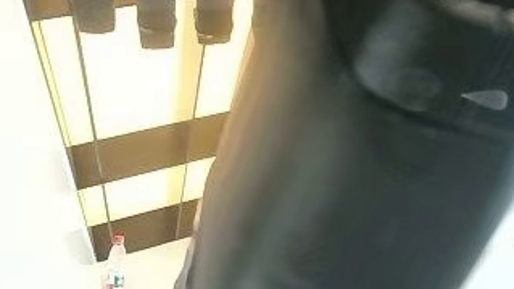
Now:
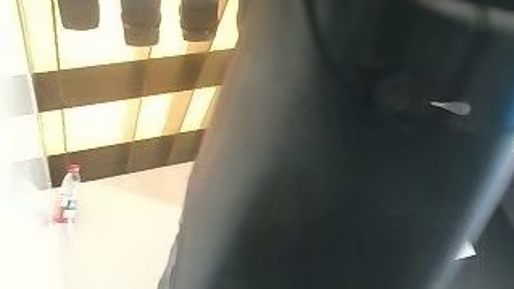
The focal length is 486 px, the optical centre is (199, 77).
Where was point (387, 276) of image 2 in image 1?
on the gripper
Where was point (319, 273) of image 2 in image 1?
on the gripper
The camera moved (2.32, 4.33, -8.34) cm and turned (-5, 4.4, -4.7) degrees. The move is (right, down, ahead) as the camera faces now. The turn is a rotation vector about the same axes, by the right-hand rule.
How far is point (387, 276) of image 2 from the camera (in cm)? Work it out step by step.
Match in image 1: it moves with the camera, so can't triangulate
Estimated depth ≈ 6.7 cm
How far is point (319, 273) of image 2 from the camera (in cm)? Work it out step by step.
Match in image 1: it moves with the camera, so can't triangulate
Estimated depth ≈ 6.9 cm
